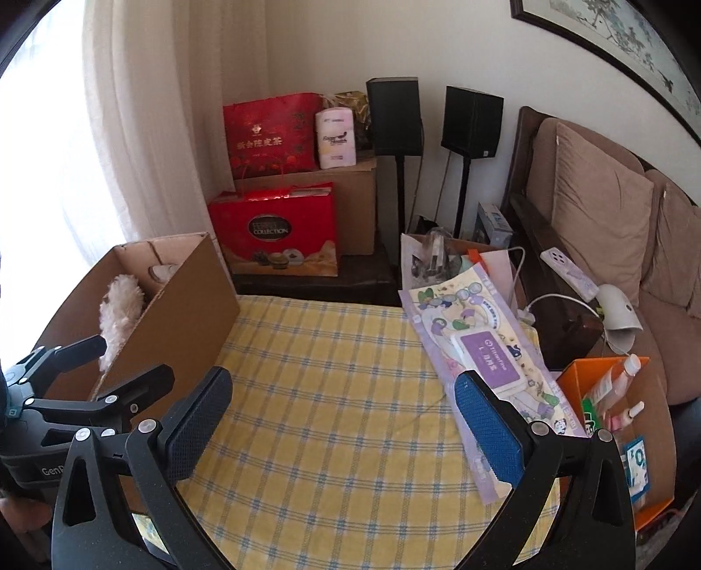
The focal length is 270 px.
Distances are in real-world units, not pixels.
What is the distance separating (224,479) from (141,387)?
189 millimetres

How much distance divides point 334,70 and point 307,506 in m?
1.135

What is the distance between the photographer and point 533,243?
0.576m

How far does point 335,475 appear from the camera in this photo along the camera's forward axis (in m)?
0.226

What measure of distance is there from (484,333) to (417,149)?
0.556 meters

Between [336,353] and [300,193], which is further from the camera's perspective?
[300,193]

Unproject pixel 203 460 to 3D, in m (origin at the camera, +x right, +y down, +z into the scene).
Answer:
(-0.159, 0.191, 0.230)

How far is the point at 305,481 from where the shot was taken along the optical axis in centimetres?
22.1

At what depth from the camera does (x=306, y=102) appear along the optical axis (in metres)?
0.520

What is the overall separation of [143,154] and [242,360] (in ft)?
1.228

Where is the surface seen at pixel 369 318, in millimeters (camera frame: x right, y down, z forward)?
(36, 38, 380)

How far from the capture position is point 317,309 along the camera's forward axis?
1.305 ft

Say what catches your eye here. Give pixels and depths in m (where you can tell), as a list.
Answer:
- yellow checked cloth [332, 394]: 0.298 m
- pale wall [306, 44]
- brown cushioned sofa [604, 219]

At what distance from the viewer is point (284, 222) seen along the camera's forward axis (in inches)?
24.73

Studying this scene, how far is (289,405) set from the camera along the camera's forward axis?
0.289m

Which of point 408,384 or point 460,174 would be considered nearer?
point 408,384

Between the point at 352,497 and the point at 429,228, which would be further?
the point at 429,228

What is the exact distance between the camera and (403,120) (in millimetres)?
592
